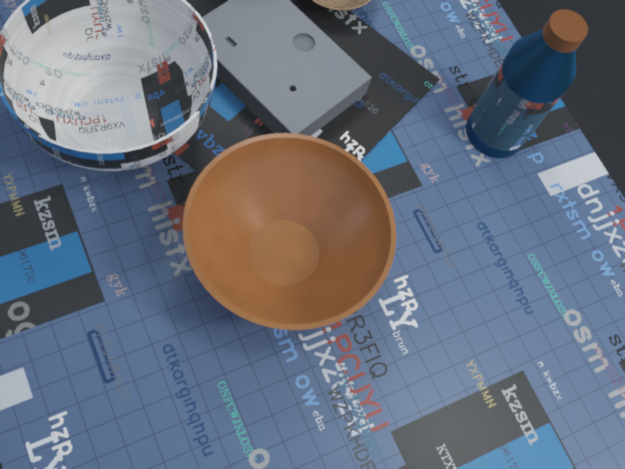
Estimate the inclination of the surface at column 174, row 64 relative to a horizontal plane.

~45 degrees

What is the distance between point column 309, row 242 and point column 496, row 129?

~7.6 inches

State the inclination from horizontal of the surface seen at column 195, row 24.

~86 degrees

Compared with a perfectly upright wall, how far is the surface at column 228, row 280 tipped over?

~45 degrees

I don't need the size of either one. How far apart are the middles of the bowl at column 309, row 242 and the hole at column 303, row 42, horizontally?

~7.7 inches

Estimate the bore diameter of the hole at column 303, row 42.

~0.8 inches

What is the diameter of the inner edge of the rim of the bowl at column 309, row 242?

~6.1 inches

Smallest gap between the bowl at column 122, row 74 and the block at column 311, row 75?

~0.9 inches

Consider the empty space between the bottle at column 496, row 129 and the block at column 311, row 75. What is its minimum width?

~3.9 inches

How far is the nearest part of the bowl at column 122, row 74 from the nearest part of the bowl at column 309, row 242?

~1.0 inches

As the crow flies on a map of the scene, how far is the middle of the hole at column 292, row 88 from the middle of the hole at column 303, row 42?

~2.0 inches

